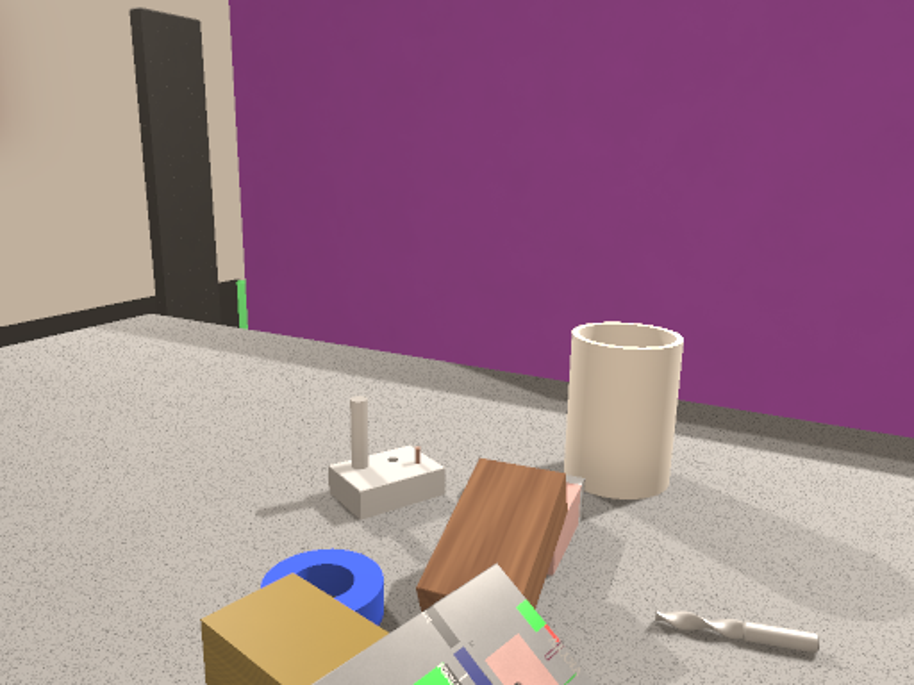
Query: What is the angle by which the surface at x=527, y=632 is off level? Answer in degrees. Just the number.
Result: 32
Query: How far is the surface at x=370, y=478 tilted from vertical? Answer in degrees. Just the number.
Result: 88
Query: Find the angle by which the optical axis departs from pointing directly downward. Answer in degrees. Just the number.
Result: 75
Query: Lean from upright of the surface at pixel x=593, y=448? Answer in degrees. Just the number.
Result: 0
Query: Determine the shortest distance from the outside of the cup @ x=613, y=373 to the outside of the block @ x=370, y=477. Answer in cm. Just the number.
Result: 9.3
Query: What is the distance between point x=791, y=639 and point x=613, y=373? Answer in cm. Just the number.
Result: 19.0
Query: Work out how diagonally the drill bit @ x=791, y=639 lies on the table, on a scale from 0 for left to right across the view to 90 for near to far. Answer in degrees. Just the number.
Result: 15
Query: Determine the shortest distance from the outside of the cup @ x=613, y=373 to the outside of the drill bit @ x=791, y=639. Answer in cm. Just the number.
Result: 13.4
